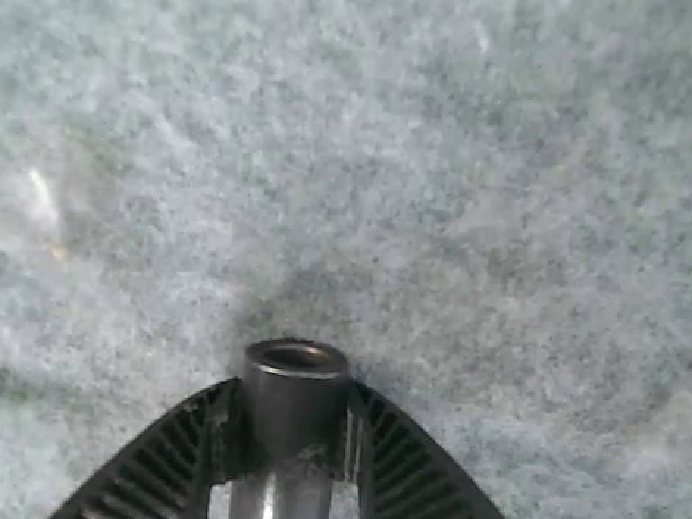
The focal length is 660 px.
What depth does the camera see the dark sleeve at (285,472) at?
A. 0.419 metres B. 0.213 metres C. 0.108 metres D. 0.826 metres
C
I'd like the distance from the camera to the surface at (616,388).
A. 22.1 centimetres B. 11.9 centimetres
B
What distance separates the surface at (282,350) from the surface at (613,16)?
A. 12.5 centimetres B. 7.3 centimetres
B
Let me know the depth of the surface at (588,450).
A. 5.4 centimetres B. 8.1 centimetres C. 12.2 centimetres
C
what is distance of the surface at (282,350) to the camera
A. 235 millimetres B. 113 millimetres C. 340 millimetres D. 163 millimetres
B
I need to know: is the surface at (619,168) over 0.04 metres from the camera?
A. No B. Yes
B
